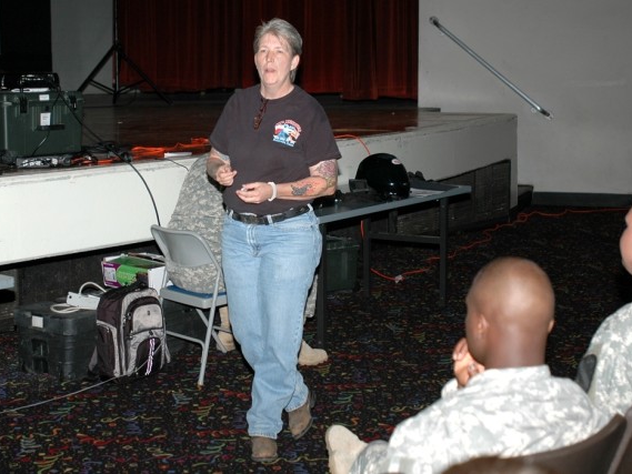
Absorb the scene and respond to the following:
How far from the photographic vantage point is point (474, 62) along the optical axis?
29.7 feet

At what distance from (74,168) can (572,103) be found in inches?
226

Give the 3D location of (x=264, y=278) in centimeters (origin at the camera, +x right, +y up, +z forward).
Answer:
(-17, -14, 319)

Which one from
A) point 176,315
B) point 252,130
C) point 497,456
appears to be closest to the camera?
point 497,456

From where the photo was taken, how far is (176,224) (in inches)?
167

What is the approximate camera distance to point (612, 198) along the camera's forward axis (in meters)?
8.85

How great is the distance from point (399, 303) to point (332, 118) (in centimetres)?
348

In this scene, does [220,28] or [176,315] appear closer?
[176,315]

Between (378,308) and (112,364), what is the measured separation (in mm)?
1817

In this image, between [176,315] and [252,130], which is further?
[176,315]

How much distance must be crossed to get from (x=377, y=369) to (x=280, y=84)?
1642 mm

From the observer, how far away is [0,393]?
13.1 feet

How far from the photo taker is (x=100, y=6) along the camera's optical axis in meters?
12.4

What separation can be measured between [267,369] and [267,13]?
29.4 ft

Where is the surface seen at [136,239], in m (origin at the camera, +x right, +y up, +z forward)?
(-0.87, -0.01, 4.59)

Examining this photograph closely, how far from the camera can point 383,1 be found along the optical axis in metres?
10.4

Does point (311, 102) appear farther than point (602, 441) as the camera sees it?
Yes

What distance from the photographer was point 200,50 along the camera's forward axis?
1226 cm

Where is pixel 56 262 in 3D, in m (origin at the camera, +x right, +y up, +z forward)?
(-1.33, -0.13, 4.88)

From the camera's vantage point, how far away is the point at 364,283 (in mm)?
5629

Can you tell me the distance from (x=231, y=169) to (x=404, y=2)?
24.6 feet

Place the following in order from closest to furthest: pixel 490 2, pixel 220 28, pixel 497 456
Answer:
pixel 497 456 → pixel 490 2 → pixel 220 28

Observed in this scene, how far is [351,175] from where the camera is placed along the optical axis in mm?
5961
